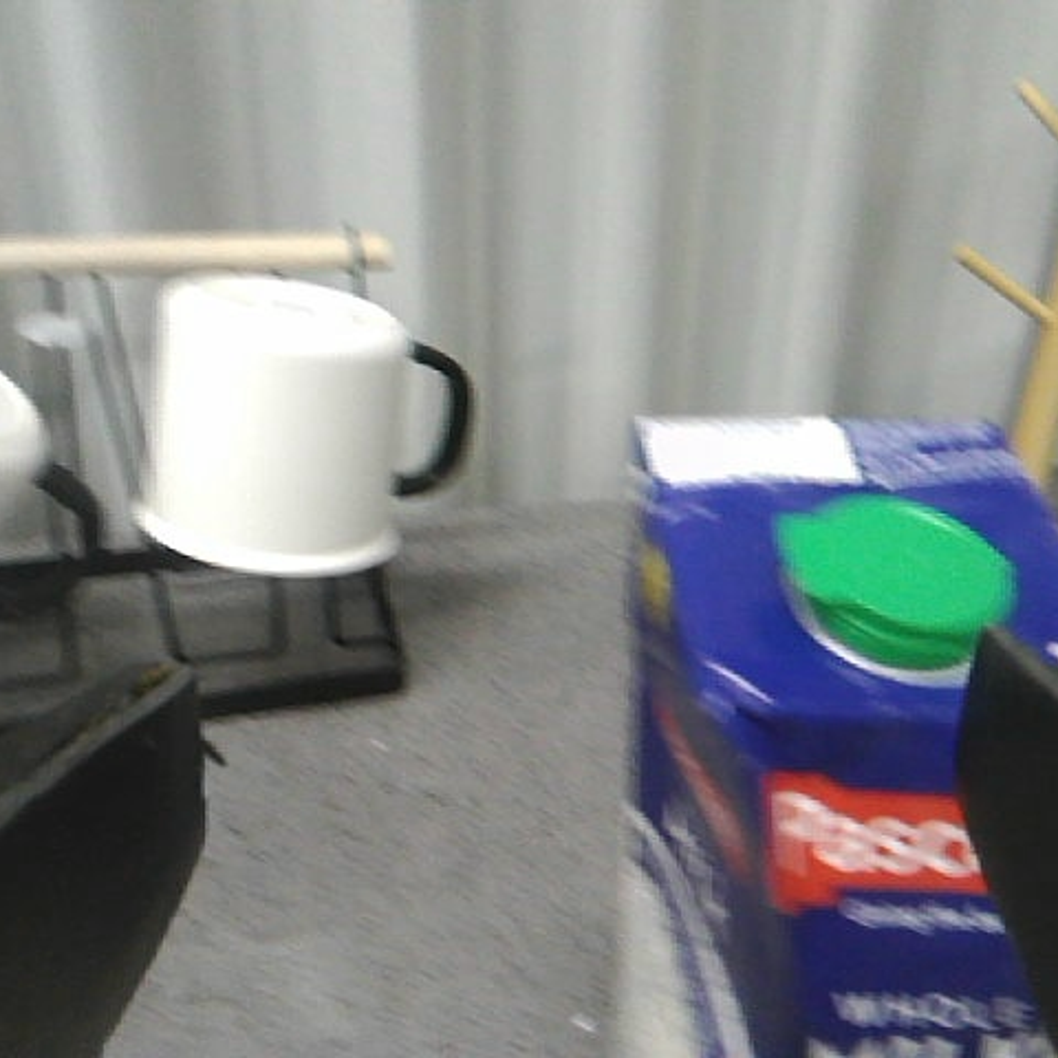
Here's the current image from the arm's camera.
> If the image were wrongly displayed as its mirror image, which way would one look from the cup at column 270, row 474 to find the green screw cap at column 898, row 578, left or right?
(A) right
(B) left
B
> Suppose the cup at column 270, row 474 is centered in the frame; which way should the camera turn to center the green screw cap at column 898, row 578 instead, right or left?
(A) left
(B) right
B
> If you stood behind the camera looking the way it points, which hand would be on the side of the milk carton at column 825, row 563: left or right?
(A) left
(B) right
B
> If this were one lens of a stereo pair, which would show the larger disparity between left and right images: the green screw cap at column 898, row 578 or the cup at column 270, row 474?
(A) the green screw cap
(B) the cup
A
